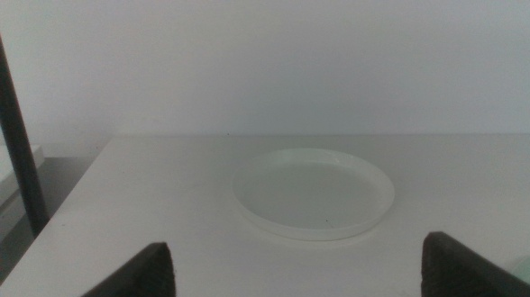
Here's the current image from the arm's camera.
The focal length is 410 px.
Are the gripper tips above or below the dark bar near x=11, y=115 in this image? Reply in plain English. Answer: The gripper tips appear below the dark bar near x=11, y=115 in the image.
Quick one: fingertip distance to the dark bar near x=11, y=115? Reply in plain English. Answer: Straight-line range from the fingertips to the dark bar near x=11, y=115: 0.378 m.
